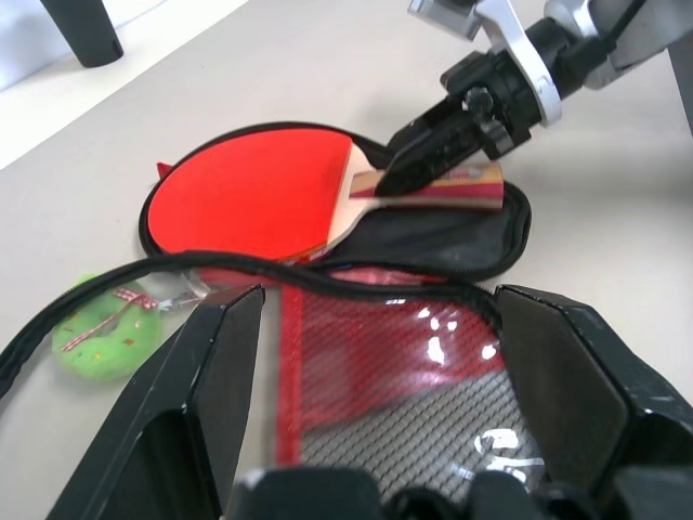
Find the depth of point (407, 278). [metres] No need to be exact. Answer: About 0.24 m
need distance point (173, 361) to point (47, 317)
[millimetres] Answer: About 218 mm
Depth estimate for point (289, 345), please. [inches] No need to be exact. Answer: About 9 in
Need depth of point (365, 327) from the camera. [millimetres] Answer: About 220 mm
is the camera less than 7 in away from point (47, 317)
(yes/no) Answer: No
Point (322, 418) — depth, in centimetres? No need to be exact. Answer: About 19 cm
